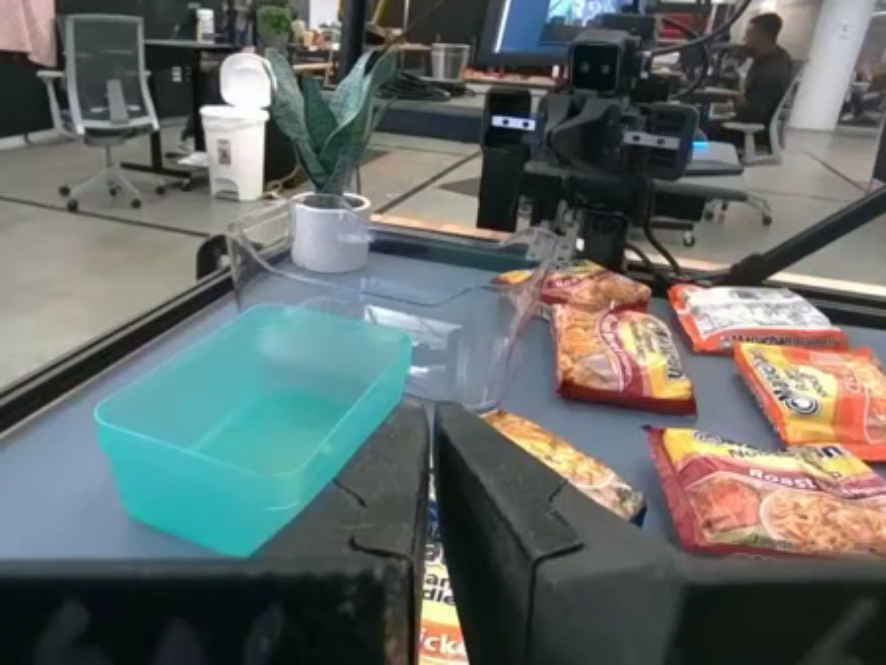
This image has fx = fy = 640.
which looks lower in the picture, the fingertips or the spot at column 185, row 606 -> In the picture, the spot at column 185, row 606 appears lower than the fingertips.
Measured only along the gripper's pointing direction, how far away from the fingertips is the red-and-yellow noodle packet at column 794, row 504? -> I'd say 19.0 cm.
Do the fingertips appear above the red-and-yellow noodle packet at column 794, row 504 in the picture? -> Yes.
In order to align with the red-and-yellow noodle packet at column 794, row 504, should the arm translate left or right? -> Looks like right.
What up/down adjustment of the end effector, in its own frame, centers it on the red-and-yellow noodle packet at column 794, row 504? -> Move 15.6 cm down.
